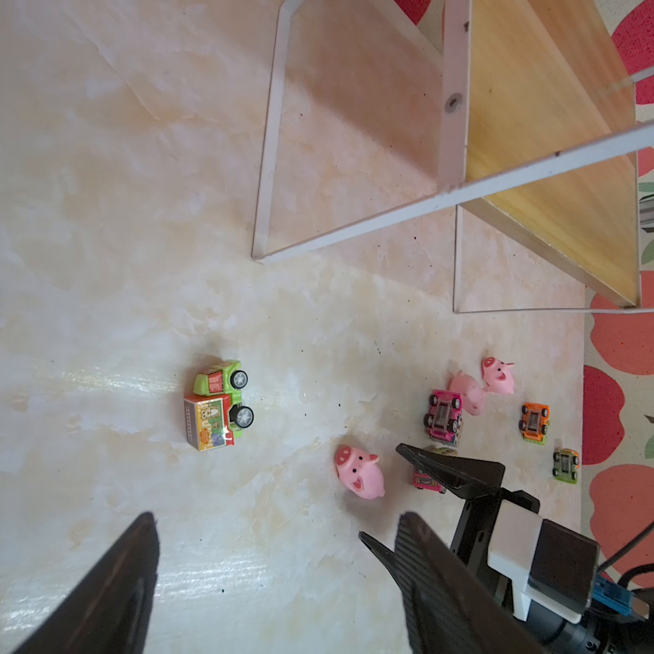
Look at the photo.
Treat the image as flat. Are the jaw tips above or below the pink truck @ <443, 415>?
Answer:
below
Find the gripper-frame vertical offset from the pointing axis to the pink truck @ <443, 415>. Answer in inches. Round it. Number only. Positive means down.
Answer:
7
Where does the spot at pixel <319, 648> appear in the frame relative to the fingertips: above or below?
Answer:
below
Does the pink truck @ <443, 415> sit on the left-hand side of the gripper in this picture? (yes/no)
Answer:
no
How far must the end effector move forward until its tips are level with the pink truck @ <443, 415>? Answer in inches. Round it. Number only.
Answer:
9
